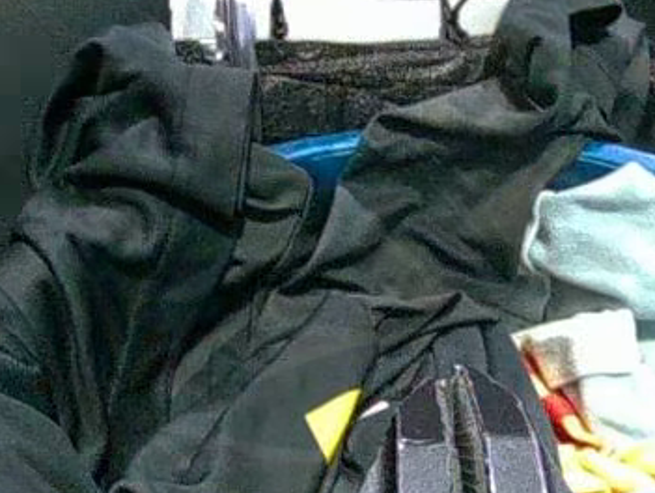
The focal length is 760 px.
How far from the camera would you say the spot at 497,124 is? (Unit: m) roughly 0.283 m
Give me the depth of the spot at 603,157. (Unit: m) roughly 0.288 m
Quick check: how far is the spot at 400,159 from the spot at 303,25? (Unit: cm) roughly 7.2 cm
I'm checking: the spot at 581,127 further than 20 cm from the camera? yes
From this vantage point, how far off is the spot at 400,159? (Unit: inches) roughly 11.6 in
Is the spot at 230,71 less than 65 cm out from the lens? yes
